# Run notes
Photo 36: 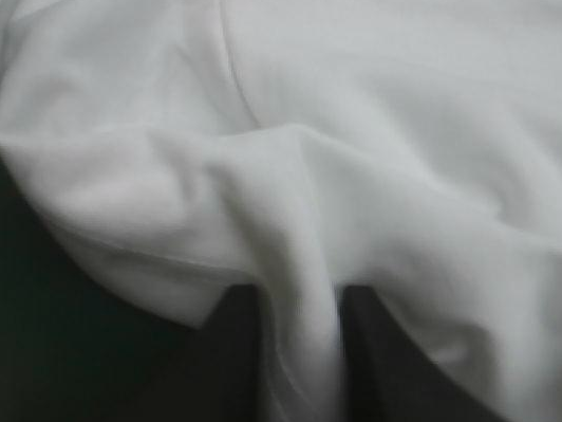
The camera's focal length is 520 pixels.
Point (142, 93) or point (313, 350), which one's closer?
Point (313, 350) is nearer the lens.
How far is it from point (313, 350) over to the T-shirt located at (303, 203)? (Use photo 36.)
Approximately 1.3 inches.
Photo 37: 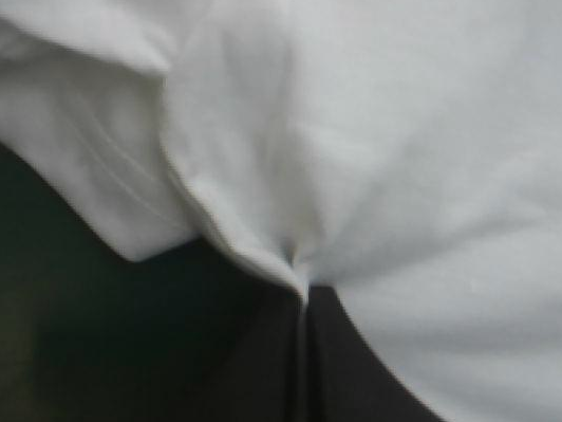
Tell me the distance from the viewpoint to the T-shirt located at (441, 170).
The depth is 4.8 inches.
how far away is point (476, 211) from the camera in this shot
Point (476, 211) sits about 4.8 inches away.
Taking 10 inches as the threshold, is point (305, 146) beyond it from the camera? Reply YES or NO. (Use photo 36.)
NO
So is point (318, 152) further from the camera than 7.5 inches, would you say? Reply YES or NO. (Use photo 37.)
NO
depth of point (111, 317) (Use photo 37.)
Its depth is about 4.5 inches.
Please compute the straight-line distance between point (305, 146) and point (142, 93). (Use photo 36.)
About 1.7 inches apart.
